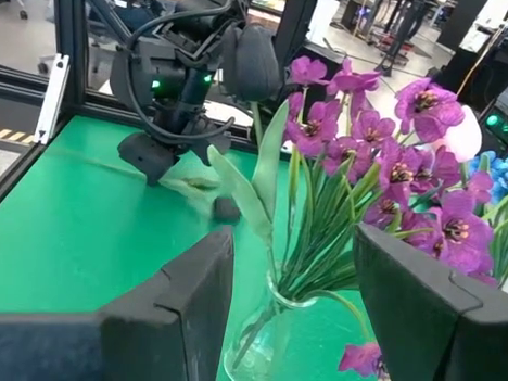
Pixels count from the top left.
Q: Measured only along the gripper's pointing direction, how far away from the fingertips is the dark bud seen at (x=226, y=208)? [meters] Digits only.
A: 0.382
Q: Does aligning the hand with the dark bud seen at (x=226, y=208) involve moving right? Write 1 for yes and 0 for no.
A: 0
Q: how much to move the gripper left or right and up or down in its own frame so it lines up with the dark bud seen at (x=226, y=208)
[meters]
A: 0.056 left / 0.166 down
